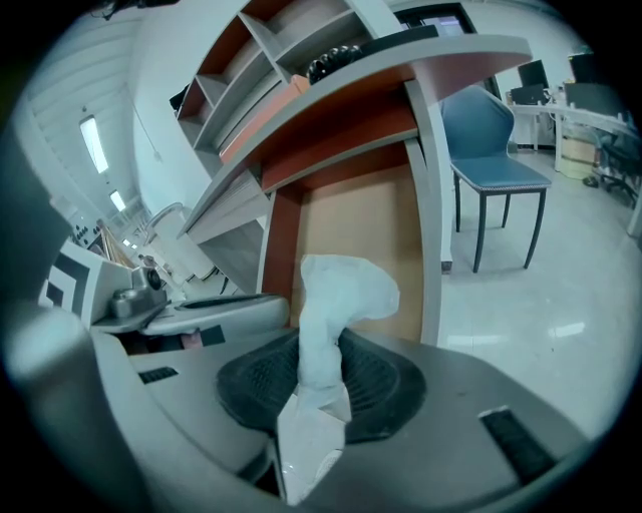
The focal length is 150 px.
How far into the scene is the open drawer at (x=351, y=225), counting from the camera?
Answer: 19.4 centimetres
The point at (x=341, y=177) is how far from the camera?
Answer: 21.0 centimetres
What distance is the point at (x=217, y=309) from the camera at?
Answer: 8.5 centimetres
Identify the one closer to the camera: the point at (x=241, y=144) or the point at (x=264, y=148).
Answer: the point at (x=264, y=148)
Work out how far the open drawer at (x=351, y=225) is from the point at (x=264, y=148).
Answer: 13.9 centimetres
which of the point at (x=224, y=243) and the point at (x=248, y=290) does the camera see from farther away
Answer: the point at (x=248, y=290)
